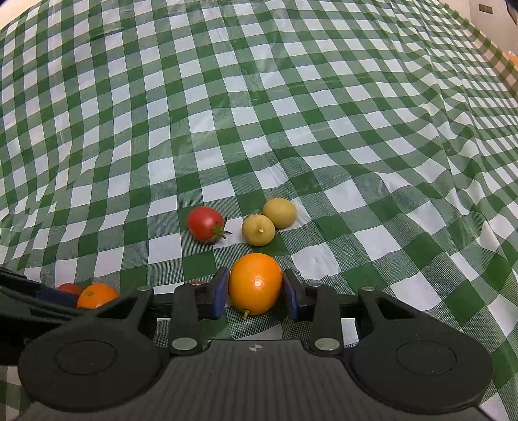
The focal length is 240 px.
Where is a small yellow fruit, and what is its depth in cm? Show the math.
Pixel: (258, 230)
Edge pixels: (241, 230), (274, 230)
Apparent span = 274 - 241 = 33 px
True span: about 2.7 cm
Depth = focal length * true span / apparent span = 240 * 2.7 / 33 = 19.6 cm
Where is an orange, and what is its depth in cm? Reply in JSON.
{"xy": [256, 275], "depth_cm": 13.1}
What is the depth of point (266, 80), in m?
0.33
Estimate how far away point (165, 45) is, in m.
0.32
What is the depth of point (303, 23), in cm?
33.5
